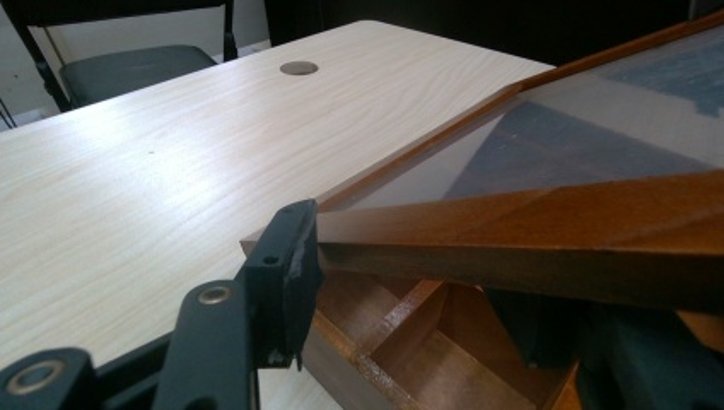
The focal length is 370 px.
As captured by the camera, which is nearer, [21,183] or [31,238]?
[31,238]

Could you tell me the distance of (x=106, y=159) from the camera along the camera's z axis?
12.37 inches

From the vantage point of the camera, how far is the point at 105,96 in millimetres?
893

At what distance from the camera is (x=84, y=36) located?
49.54 inches

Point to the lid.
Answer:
(511, 222)

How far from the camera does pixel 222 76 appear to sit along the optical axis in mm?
453

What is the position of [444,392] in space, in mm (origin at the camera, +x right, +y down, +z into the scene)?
(41, 90, 177)

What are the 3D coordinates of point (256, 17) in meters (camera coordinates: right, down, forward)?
(-0.487, -0.879, 1.734)

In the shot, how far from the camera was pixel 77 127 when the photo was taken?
353 millimetres

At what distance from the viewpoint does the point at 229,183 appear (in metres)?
0.29

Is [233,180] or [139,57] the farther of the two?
[139,57]

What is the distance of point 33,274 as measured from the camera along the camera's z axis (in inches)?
8.76

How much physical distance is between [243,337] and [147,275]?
20.4 centimetres

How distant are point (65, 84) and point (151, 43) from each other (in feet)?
1.88

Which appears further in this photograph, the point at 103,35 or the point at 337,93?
the point at 103,35

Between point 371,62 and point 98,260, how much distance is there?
394 mm

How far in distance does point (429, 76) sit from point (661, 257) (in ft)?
1.51

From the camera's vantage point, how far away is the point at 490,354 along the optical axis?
184 millimetres
